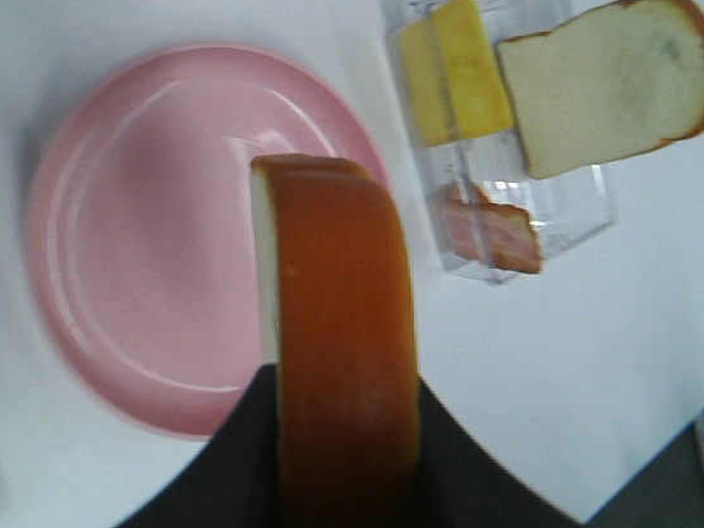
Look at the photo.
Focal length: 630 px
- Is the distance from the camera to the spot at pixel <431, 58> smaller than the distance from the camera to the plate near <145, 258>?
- No
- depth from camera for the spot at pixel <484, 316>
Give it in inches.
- The depth is 19 in.
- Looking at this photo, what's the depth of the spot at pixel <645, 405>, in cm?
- It's roughly 59 cm from the lens.
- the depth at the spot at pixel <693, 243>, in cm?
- Its depth is about 63 cm.
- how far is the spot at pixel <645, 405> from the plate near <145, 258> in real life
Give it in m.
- Roughly 0.48 m.
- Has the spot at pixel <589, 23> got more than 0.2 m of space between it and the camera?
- Yes
